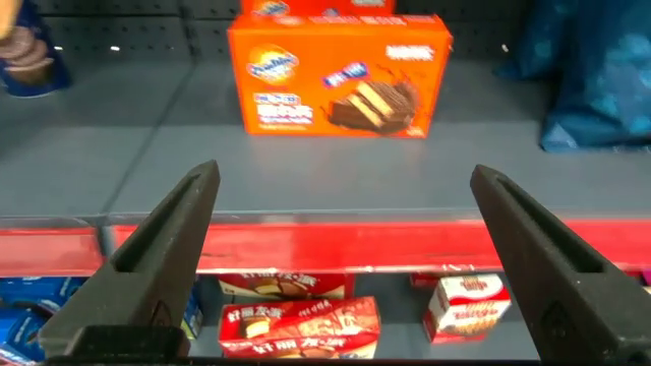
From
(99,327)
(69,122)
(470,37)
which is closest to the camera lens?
(99,327)

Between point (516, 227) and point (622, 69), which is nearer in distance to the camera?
point (516, 227)

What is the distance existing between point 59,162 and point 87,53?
24.0cm

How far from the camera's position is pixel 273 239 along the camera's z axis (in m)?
0.256

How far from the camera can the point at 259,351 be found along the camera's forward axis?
19.18 inches

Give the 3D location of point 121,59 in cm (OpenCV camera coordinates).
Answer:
(-28.1, -17.2, 45.5)

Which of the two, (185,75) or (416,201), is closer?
(416,201)

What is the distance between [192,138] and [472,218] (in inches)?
10.38

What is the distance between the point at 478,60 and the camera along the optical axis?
47.7cm

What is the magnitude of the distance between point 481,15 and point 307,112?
31.7 centimetres

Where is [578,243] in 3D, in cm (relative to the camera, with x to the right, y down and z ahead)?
(6.4, 1.5, 8.5)

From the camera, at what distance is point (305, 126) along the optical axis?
1.061 feet

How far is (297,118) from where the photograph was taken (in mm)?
318

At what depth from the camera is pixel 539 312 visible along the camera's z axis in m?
0.086

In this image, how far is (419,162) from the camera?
0.999ft

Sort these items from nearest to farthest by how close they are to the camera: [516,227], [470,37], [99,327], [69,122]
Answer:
[99,327] → [516,227] → [69,122] → [470,37]

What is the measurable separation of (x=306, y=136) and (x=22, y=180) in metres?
0.247

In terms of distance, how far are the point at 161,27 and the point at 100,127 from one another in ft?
0.597

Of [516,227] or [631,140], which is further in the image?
[631,140]

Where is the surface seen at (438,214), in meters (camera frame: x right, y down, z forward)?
(0.089, 0.023, 0.262)

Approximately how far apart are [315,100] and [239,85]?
0.227 feet

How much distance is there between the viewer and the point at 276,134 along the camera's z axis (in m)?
0.329

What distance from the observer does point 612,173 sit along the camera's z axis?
29.5 cm
